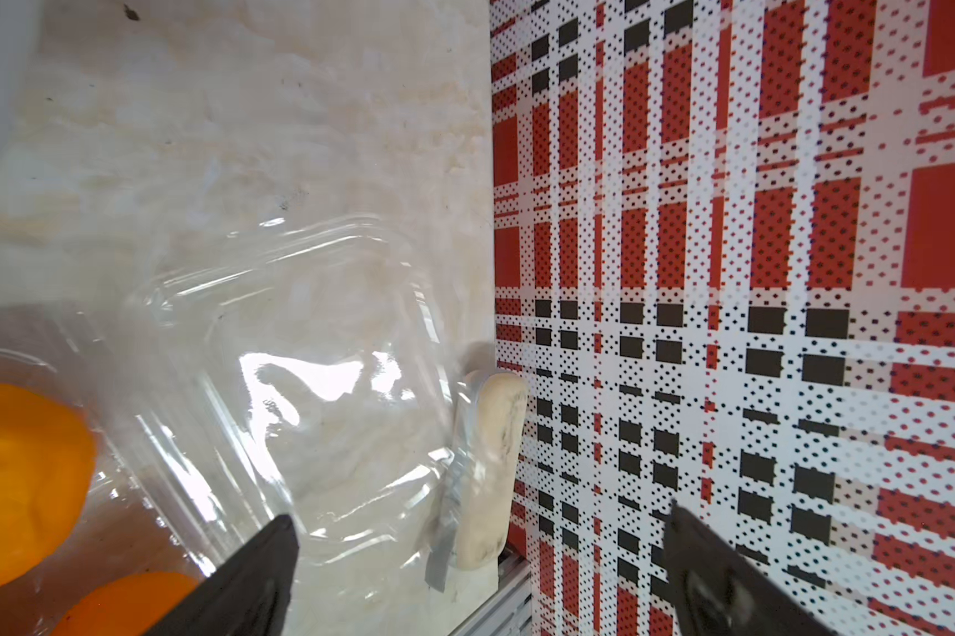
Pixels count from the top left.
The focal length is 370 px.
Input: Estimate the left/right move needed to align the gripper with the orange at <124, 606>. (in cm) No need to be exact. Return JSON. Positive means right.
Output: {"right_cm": -16}
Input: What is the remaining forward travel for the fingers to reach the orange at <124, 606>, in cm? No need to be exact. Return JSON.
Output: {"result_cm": 4}
